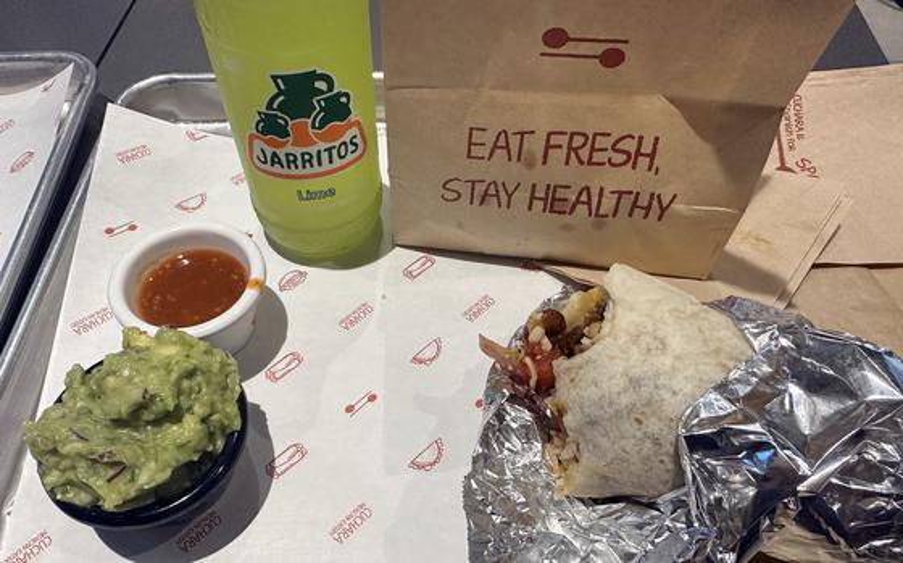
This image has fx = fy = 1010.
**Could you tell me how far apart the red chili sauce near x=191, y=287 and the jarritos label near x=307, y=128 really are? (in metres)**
0.081 metres

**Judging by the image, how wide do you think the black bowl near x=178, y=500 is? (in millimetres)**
62 millimetres

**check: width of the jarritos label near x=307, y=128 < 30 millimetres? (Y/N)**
N

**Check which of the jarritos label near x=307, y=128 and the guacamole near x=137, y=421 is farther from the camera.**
The jarritos label

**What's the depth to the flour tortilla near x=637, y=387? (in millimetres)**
359 millimetres

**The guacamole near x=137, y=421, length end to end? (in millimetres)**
78 millimetres

